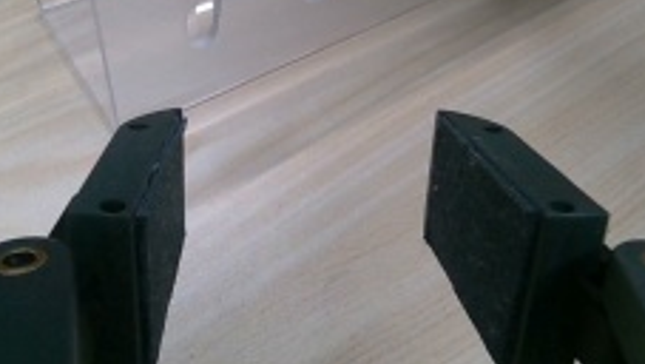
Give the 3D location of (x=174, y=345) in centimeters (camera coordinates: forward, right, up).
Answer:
(15.3, -3.7, -4.1)

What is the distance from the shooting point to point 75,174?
17.4 centimetres

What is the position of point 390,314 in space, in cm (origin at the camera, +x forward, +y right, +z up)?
(16.6, 1.7, -3.5)

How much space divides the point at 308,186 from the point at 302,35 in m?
0.050

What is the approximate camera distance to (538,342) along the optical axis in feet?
0.284

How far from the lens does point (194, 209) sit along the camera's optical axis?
0.571 ft

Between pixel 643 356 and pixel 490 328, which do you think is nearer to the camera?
pixel 643 356

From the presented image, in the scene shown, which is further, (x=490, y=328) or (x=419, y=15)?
(x=419, y=15)

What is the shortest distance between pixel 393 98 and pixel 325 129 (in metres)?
0.028

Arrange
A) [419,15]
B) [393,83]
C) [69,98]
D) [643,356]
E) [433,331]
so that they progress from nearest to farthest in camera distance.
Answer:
[643,356] → [433,331] → [69,98] → [393,83] → [419,15]

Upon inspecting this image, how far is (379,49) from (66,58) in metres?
0.107

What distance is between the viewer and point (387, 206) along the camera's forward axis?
0.605 ft

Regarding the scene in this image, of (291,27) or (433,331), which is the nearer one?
(433,331)

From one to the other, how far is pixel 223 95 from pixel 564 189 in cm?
13.2

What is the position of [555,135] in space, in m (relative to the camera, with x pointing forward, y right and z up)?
(0.209, 0.076, 0.016)

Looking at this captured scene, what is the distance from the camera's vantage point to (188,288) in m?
0.161

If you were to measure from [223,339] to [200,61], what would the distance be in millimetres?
77

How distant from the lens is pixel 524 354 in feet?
0.286

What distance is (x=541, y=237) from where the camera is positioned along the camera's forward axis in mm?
81

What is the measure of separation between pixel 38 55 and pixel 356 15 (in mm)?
107

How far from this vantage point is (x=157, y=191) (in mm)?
88

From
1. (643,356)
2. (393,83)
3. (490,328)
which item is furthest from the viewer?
(393,83)

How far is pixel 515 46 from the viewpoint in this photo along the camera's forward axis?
0.229m
